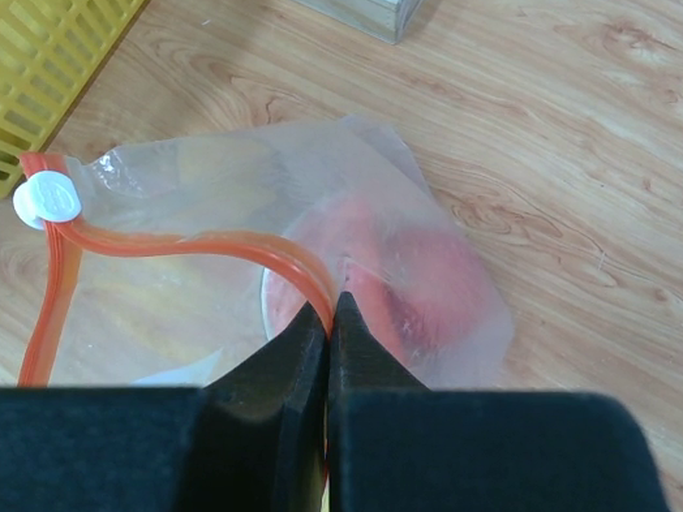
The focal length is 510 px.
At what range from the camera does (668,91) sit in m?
0.383

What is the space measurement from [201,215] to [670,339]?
0.354 m

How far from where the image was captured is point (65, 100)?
1.305 feet

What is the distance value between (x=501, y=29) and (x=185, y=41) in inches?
10.29

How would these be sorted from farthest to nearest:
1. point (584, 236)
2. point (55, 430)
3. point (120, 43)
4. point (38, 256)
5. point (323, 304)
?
point (120, 43) > point (38, 256) > point (584, 236) > point (323, 304) > point (55, 430)

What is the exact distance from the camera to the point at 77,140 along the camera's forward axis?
0.410 metres

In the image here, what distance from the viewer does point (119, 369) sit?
0.380m

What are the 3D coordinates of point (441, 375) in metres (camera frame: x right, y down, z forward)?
(0.066, 0.078, 0.333)

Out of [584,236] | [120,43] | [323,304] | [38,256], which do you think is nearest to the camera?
[323,304]

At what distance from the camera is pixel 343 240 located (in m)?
0.355

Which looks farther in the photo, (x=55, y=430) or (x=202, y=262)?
(x=202, y=262)

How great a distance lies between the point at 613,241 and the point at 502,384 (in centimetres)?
13.4

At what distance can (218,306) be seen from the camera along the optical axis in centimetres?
37.6

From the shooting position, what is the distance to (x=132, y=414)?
3.3 centimetres

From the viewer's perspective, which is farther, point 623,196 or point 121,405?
point 623,196

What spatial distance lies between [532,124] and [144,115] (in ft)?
1.017

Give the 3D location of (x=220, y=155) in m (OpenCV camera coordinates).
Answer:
(-0.095, -0.079, 0.398)

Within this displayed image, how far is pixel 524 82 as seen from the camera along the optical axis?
392 mm

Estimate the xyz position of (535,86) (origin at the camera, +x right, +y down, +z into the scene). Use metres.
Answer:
(0.153, -0.134, 0.391)

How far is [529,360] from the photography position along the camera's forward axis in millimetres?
356

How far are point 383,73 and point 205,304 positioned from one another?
22.8 centimetres

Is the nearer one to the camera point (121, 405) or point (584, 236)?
point (121, 405)

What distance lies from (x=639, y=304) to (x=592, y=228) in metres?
0.063
